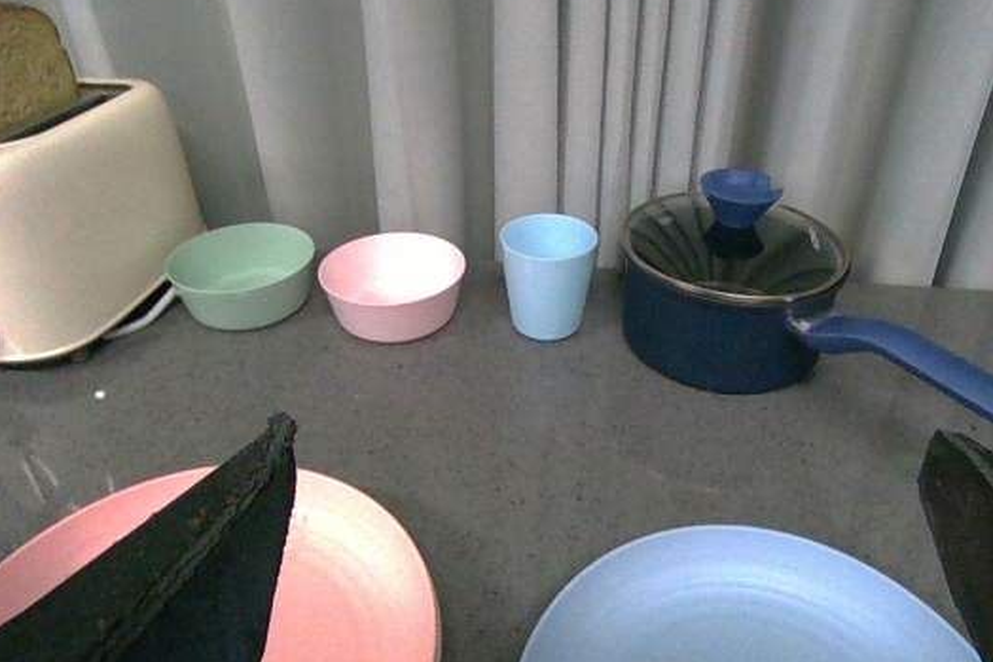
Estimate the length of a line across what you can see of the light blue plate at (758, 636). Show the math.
Physical size ≈ 19.4 cm
Edges: (535, 626), (950, 626)
Size in pixels = 950 - 535 = 415 px
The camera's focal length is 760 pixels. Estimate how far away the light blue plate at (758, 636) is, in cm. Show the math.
Depth = focal length · physical size / size in pixels = 760 · 19.4 / 415 = 35.5 cm
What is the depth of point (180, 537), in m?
0.075
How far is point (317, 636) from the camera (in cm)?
36.4
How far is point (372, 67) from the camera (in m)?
0.608
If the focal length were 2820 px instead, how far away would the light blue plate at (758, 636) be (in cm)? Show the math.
Depth = focal length · physical size / size in pixels = 2820 · 19.4 / 415 = 131.8 cm
